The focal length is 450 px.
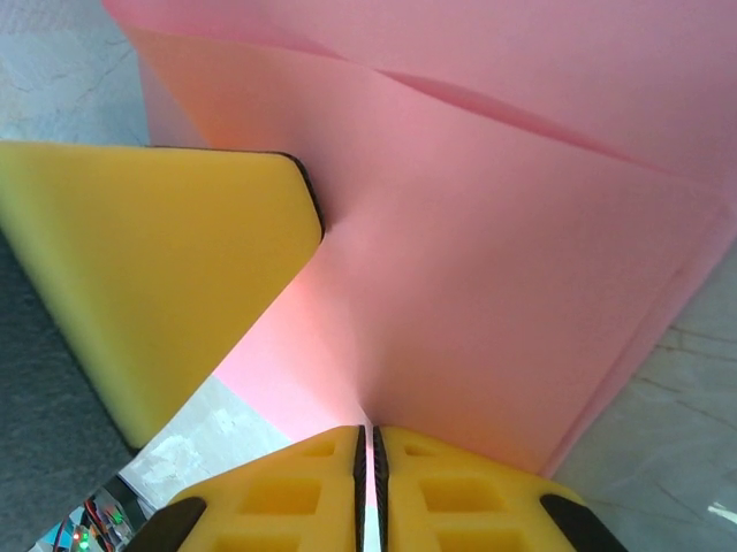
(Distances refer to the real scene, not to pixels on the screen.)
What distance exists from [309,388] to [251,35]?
0.071 metres

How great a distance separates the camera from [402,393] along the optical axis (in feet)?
0.272

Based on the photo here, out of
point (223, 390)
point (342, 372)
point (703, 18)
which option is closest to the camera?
point (703, 18)

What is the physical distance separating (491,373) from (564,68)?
4.2 cm

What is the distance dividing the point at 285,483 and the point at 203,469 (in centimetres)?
13.0

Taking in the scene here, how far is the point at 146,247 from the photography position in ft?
0.159

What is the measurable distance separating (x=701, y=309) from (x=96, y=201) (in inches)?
2.48

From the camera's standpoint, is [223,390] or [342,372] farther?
[223,390]

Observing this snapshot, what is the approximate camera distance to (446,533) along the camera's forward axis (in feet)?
0.184

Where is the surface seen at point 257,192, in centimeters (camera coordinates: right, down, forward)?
(-1.4, -1.2, 6.2)

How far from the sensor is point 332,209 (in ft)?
0.240

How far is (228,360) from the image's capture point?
0.121 metres

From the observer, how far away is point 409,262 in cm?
6.8

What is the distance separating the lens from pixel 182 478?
20.6cm

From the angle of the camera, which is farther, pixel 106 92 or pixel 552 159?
pixel 106 92

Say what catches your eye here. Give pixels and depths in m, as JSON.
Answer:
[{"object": "paper", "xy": [507, 289], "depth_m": 0.060}]

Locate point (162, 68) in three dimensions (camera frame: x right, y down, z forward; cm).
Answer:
(-3.7, -3.9, 8.4)

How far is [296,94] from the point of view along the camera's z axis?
67mm
